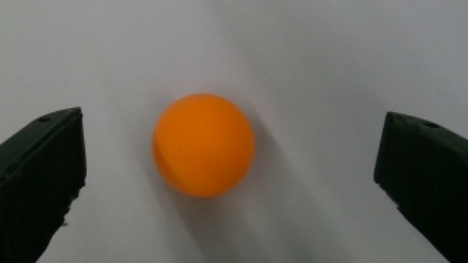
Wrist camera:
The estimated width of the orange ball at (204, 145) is 0.038 m.
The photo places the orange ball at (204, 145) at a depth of 0.106 m.
